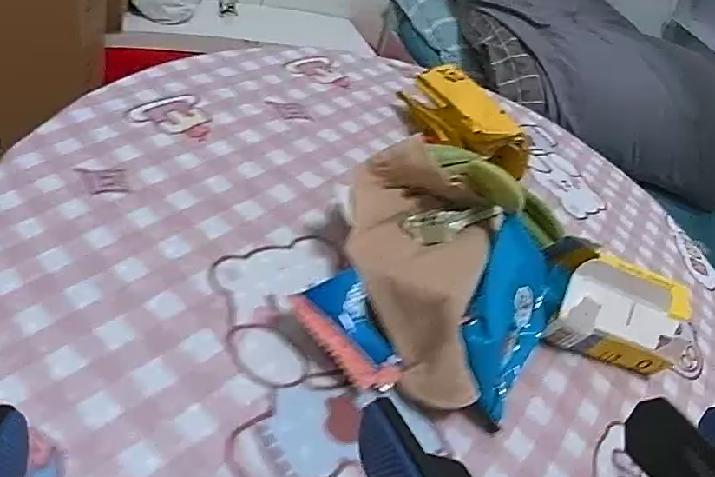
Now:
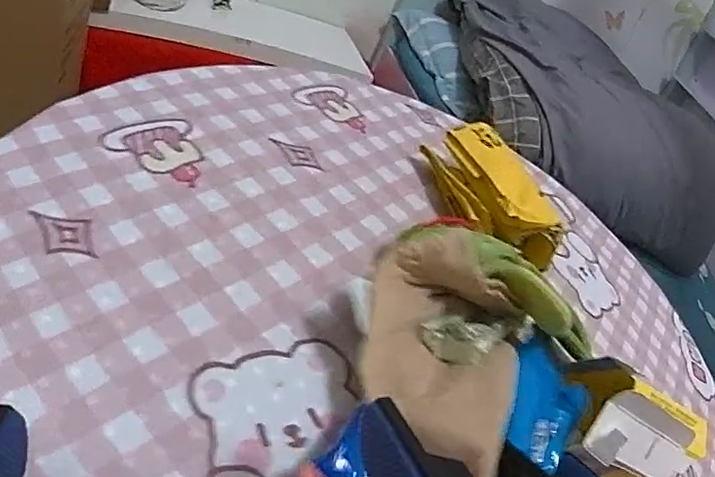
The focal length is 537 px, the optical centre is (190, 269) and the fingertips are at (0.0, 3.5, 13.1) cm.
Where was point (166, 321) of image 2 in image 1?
[188, 231]
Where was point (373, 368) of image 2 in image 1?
[358, 250]
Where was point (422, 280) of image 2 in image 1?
[394, 182]
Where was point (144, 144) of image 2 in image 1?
[161, 114]
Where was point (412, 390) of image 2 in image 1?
[390, 258]
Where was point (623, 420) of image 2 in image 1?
[593, 289]
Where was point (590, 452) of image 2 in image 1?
[568, 324]
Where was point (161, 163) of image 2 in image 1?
[176, 126]
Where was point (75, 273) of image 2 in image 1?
[115, 205]
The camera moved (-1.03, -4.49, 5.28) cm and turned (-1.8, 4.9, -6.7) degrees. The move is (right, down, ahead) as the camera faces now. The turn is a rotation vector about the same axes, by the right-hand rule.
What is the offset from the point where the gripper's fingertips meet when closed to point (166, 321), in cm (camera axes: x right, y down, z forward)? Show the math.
In image 1: (188, 231)
Lens distortion: small
Corrected for the turn = (188, 231) rotated by (1.8, -4.9, 6.7) degrees = (147, 211)
Shift in y = 211 - 321 = -110 px
Pixels from centre = 211 - 269 = -58 px
Depth = (focal length * move down - pixels from centre * move ahead) / shift = (537 * (-4.49) - (-58) * 5.28) / (-110) = (-2411.13 - (-306.24)) / (-110) = -2104.89 / (-110) = 19.1 cm
Right of the camera = (x - centre x) * depth / focal length = (166 - 190) * 19.1 / 537 = -0.9 cm
Down from the camera = (y - centre y) * depth / focal length = (321 - 269) * 19.1 / 537 = 1.8 cm
From the fingertips = (right, down, depth) - fingertips = (-0.9, 1.8, 19.1) - (0.0, 3.5, 13.1) = (-0.9, -1.7, 6.0) cm
Between the fingers? no
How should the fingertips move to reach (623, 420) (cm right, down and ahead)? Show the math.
In image 1: (593, 289)
Lens distortion: too large to triangulate
Depth ~ 15.8 cm
Right of the camera ~ 17.6 cm
Down from the camera ~ 6.1 cm
From the fingertips = (right, down, depth) - fingertips = (17.6, 6.1, 15.8) - (0.0, 3.5, 13.1) = (17.6, 2.6, 2.7) cm
Between the fingers? no
